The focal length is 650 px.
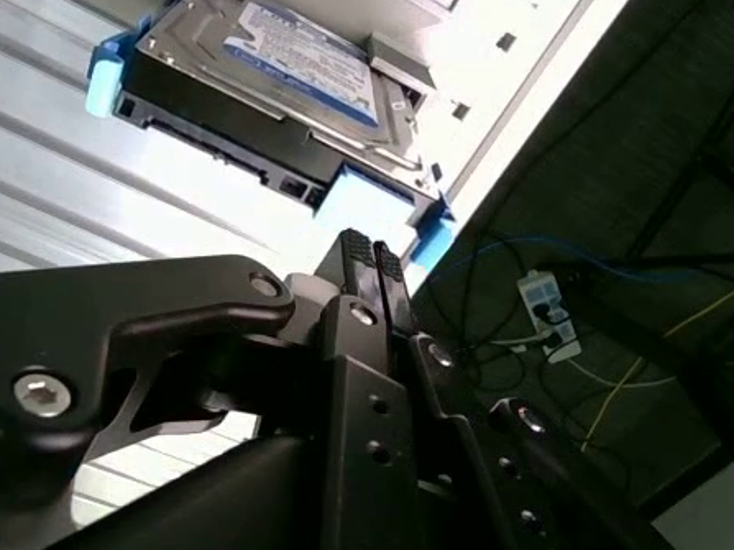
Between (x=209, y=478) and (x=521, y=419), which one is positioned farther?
(x=521, y=419)

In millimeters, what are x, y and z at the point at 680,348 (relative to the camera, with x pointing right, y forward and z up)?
(690, 1473, -165)

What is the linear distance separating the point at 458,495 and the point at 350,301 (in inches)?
1.75

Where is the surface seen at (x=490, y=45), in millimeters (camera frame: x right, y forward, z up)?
(61, 338, 115)

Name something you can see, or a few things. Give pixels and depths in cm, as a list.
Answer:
- disk (289, 66): 23.5 cm

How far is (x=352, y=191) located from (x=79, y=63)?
20.9cm

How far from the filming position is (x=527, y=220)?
1.309 meters

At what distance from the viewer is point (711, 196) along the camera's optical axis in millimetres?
1285

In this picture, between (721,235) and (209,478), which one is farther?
(721,235)

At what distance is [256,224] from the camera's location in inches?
15.04

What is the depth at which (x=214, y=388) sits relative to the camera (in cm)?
10.8

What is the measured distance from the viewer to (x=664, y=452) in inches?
64.74

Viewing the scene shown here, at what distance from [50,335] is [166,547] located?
3.1cm

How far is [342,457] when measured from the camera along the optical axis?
78 mm

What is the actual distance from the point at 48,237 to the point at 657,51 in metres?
1.094

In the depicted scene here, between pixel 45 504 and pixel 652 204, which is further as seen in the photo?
pixel 652 204

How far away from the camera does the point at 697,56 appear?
1.164m

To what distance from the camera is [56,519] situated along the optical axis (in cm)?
6.8
